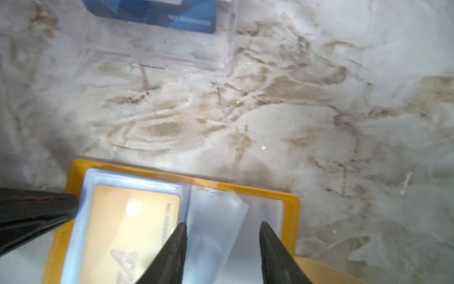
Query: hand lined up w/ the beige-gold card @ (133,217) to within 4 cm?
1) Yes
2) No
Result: 2
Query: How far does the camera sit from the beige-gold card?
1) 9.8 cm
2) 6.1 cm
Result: 1
